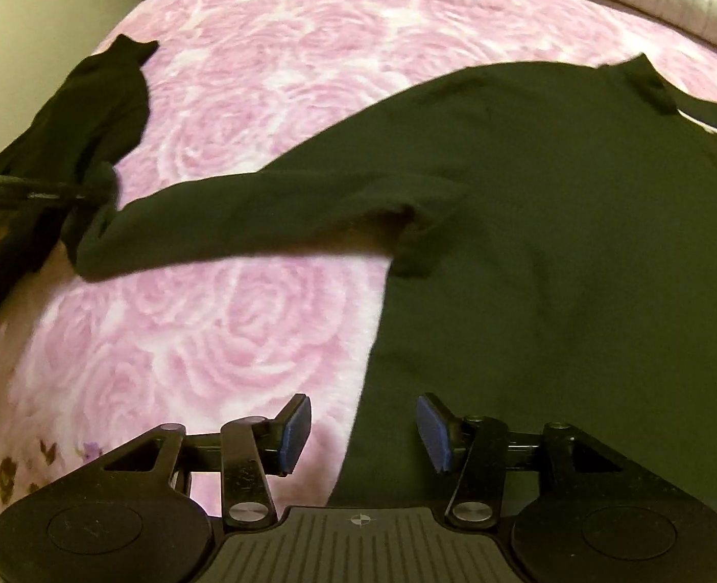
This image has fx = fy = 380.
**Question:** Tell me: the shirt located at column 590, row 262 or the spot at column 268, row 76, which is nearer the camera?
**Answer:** The shirt located at column 590, row 262

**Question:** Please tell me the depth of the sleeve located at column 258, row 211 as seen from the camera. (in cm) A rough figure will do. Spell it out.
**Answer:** Twenty-two centimetres

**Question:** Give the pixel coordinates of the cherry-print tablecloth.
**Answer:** Cherry-print tablecloth not visible

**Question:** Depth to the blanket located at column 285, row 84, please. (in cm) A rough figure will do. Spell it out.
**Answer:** Twenty-nine centimetres

